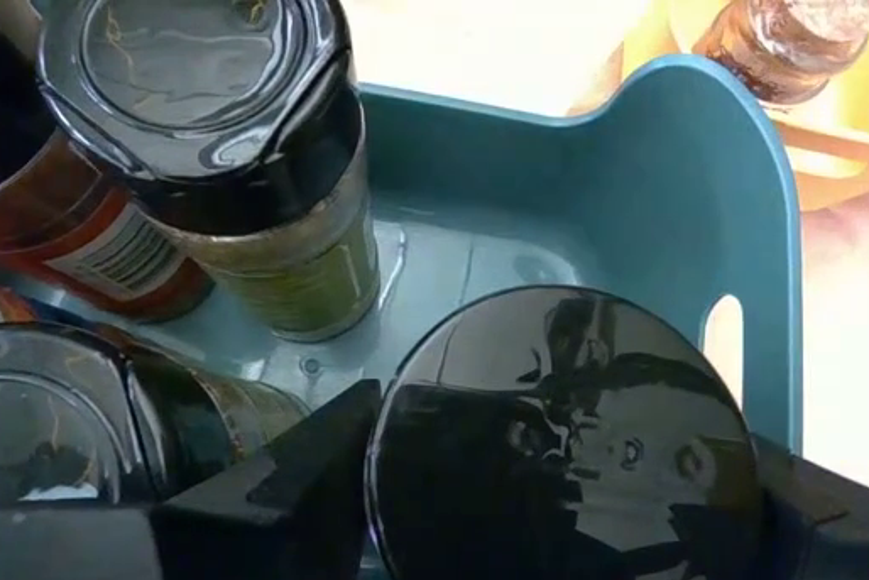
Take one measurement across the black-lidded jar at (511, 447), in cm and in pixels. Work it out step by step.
Physical span ~ 4.2 cm
Edges: (371, 447), (751, 447)
Apparent span = 751 - 371 = 380 px
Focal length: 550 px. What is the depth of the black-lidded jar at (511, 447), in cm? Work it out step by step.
Distance = focal length * physical span / apparent span = 550 * 4.2 / 380 = 6.1 cm
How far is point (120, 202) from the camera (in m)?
0.11
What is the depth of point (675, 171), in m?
0.13
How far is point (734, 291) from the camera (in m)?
0.12
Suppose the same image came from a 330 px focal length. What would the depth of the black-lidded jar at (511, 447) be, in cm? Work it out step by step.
Distance = focal length * physical span / apparent span = 330 * 4.2 / 380 = 3.6 cm
